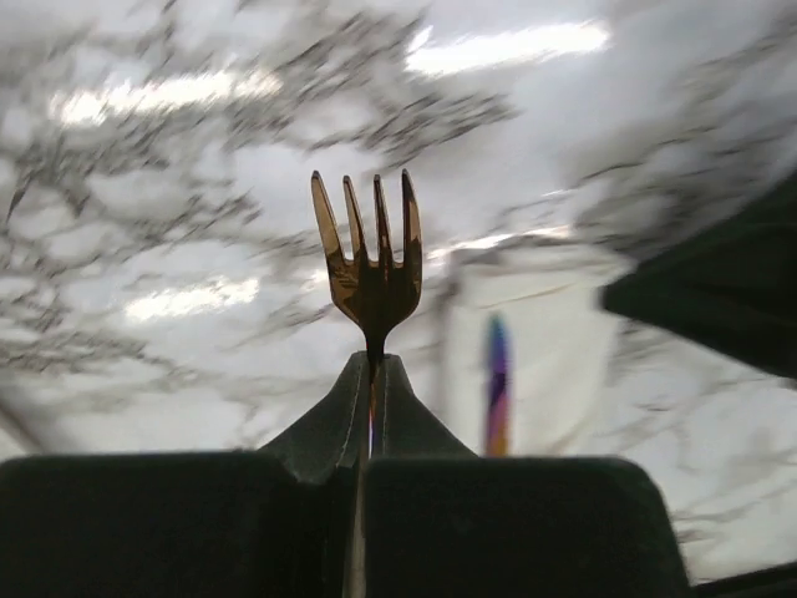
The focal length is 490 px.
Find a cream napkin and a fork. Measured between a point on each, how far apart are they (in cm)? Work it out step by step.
Cream napkin: pixel (543, 287), depth ≈ 25.3 cm
Fork: pixel (377, 292), depth ≈ 12.9 cm
Difference in the image plane ≈ 8.0 cm
Depth difference = 25.3 − 12.9 = 12.4 cm
Distance = √(difference in the image plane² + depth difference²) = √(8.0² + 12.4²) = 14.8 cm
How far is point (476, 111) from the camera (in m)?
0.213
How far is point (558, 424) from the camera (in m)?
0.281
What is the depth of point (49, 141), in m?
0.193
